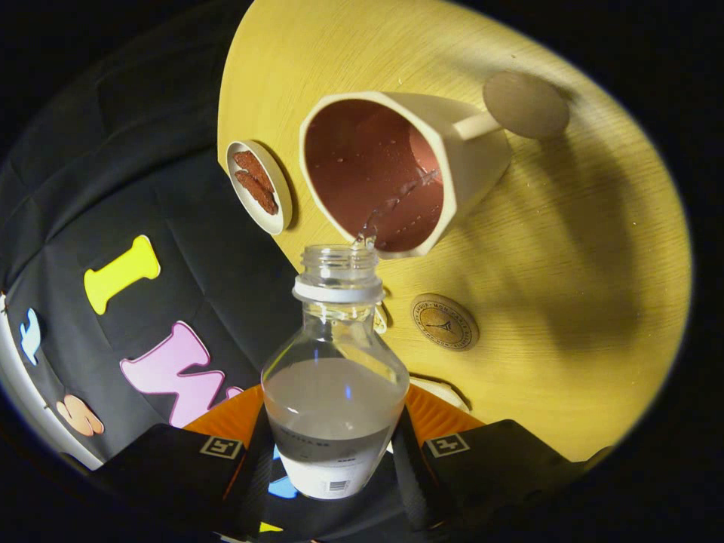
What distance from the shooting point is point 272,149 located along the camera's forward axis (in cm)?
29.8

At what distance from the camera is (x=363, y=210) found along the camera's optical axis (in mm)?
127

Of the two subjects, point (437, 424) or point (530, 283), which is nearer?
point (437, 424)

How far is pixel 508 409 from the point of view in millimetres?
289

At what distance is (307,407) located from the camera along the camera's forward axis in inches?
3.02

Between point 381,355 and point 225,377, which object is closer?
point 381,355

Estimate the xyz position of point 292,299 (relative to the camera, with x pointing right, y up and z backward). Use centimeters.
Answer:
(-18.0, -8.2, -62.1)

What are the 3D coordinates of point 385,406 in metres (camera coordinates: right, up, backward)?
(0.011, -0.060, -0.083)

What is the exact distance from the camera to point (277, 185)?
31.2 cm

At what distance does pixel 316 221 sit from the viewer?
358mm

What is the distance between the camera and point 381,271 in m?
0.33

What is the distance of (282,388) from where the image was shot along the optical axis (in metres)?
0.08

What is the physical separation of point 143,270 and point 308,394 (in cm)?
71.2

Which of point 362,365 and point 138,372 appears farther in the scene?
point 138,372

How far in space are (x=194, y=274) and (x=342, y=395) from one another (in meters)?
0.63

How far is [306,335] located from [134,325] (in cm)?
69.4
